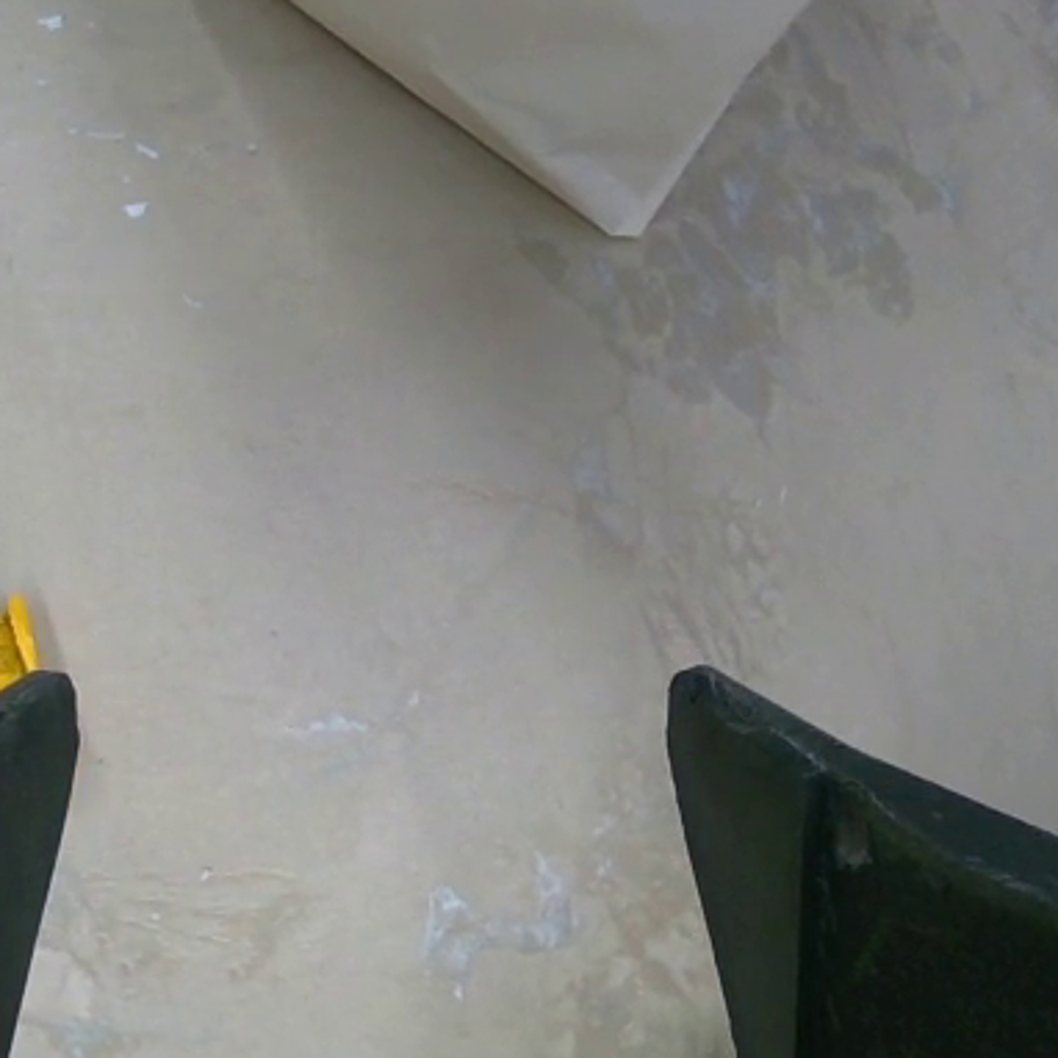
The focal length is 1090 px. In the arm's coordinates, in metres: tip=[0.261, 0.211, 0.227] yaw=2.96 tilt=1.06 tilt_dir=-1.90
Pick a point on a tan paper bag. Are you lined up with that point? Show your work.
Tan paper bag: at (585, 31)
Where the gripper would land, going straight down: (211, 716)
Offset right in the image ≈ 0.107 m
Offset up in the image ≈ 0.214 m
Image right, in the arm's axes = (cos(yaw), sin(yaw)) = (cos(2.96), sin(2.96)) = (-0.984, 0.181)
Image up, in the arm's axes = (-sin(yaw), cos(yaw)) = (-0.181, -0.984)
Move = offset right × image right + offset up × image up = 0.107 × (-0.984, 0.181) + 0.214 × (-0.181, -0.984) = (-0.144, -0.191) m
Goal = tip + move = (0.261, 0.211) + (-0.144, -0.191) = (0.117, 0.020) m
Length of the move = √((-0.144)² + (-0.191)²) = 0.239 m
Lined up (within 0.02 m)? 0.239 ≥ 0.02, so no
